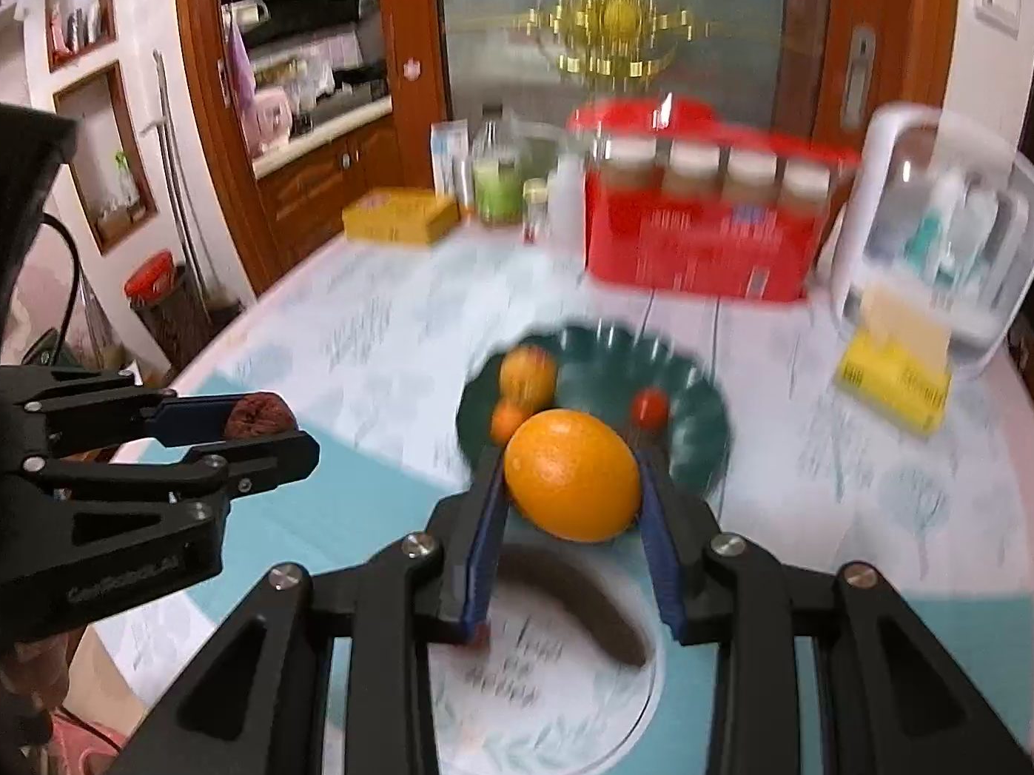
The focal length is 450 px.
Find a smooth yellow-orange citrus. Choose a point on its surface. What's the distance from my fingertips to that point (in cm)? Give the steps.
Where the fingertips would meet: pixel (575, 465), depth ≈ 12.9 cm
Smooth yellow-orange citrus: pixel (571, 474), depth ≈ 10.6 cm
Ahead = object depth - fingertip depth = 10.6 - 12.9 = -2.3 cm
Right of the fingertips ≈ -0.1 cm
Down from the fingertips ≈ -0.4 cm
Straight-line distance = √(ahead² + right² + down²) = √((-2.3)² + (-0.1)² + (-0.4)²) = 2.3 cm
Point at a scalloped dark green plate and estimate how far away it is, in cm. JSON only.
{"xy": [604, 363], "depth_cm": 46.3}
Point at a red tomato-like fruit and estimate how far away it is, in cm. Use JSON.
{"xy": [649, 407], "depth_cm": 39.3}
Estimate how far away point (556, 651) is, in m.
0.261
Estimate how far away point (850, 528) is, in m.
0.316
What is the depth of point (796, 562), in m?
0.301
